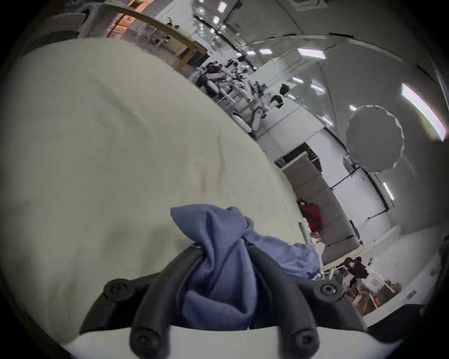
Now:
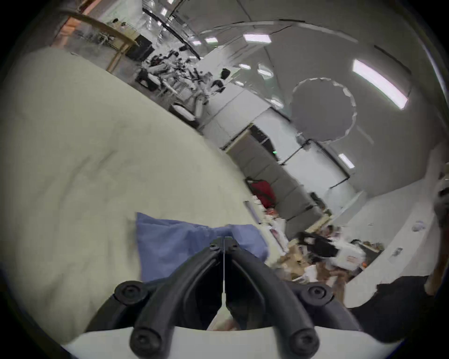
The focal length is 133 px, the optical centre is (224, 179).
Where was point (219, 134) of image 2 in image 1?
[273, 148]
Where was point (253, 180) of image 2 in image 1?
[305, 203]
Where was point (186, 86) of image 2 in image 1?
[244, 96]
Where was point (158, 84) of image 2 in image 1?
[217, 92]
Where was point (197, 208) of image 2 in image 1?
[277, 225]
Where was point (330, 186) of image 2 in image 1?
[368, 216]
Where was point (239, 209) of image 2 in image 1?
[297, 229]
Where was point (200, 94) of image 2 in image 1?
[259, 107]
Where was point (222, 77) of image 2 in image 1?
[281, 93]
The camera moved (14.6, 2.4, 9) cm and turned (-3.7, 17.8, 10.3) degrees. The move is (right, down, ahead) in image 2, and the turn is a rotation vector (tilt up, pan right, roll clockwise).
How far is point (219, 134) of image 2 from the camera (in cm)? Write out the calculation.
Same point in image 1: (273, 148)
Lens distortion: small
Corrected for the turn = (273, 148) rotated by (3.7, -17.8, -10.3) degrees = (224, 136)
Shift in x = 224 - 219 = 5 px, too small to triangulate
Depth by eye: about 316.3 cm
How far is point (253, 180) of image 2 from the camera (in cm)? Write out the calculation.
Same point in image 1: (305, 203)
Lens distortion: too large to triangulate
Depth by eye: about 114.2 cm
